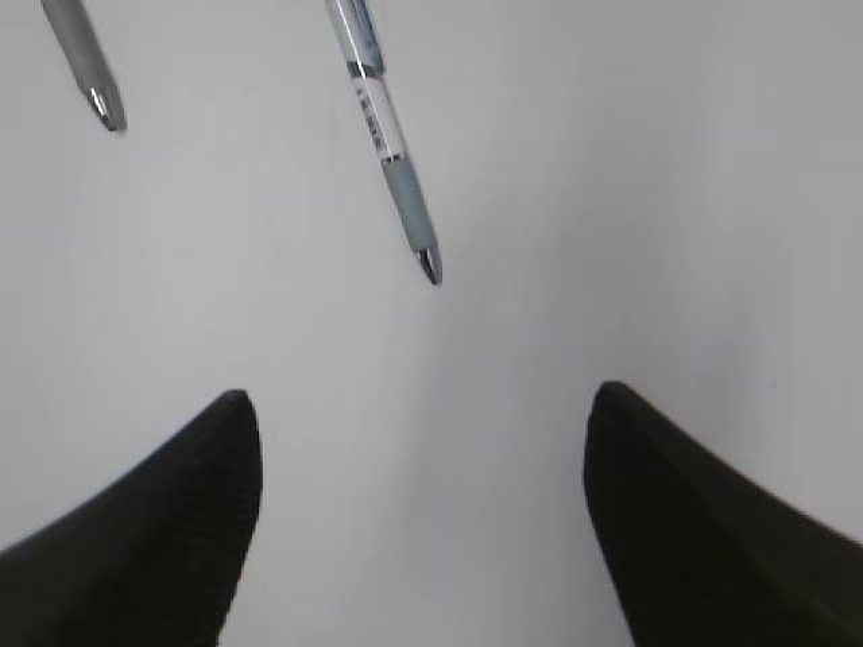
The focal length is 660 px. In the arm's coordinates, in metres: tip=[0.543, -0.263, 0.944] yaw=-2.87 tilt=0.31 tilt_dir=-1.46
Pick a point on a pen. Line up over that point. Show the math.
Pen: at (78, 47)
Where the gripper would land: (400, 312)
Error right in the picture ≈ -0.120 m
Error up in the picture ≈ 0.103 m
Picture right, in the arm's axes = (cos(yaw), sin(yaw)) = (cos(-2.87), sin(-2.87)) = (-0.963, -0.268)
Picture up, in the arm's axes = (-sin(yaw), cos(yaw)) = (0.268, -0.963)
Move = error right × picture right + error up × picture up = -0.120 × (-0.963, -0.268) + 0.103 × (0.268, -0.963) = (0.143, -0.067) m
New position = tip + move = (0.543, -0.263) + (0.143, -0.067) = (0.686, -0.330) m
Distance to move = √(0.143² + (-0.067)²) = 0.158 m
Lined up already (within 0.02 m)? 0.158 ≥ 0.02, so no
